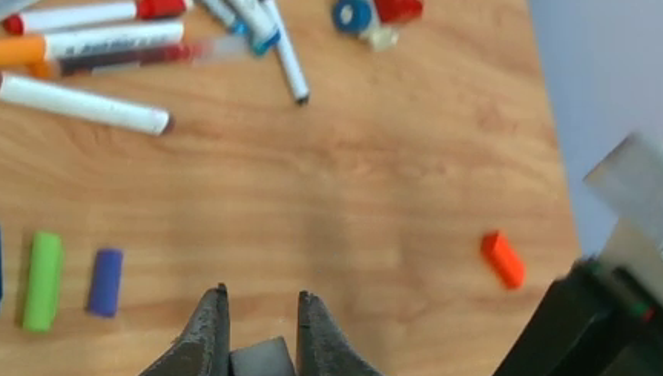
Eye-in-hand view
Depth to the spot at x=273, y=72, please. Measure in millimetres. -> 432
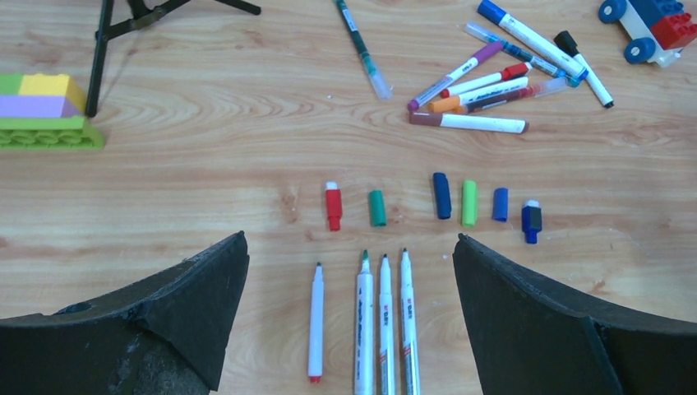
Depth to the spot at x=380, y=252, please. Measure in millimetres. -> 297
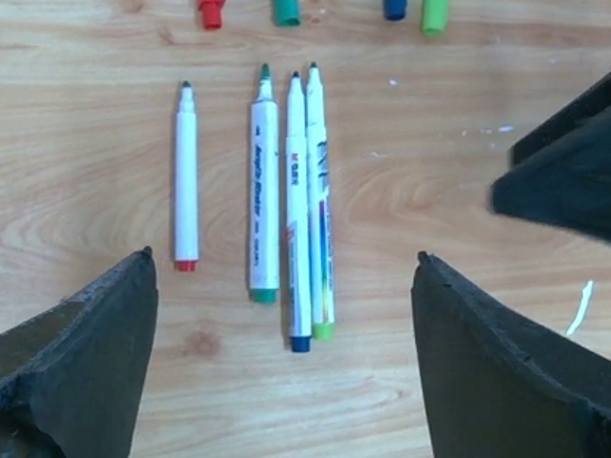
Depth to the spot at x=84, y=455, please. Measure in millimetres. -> 97
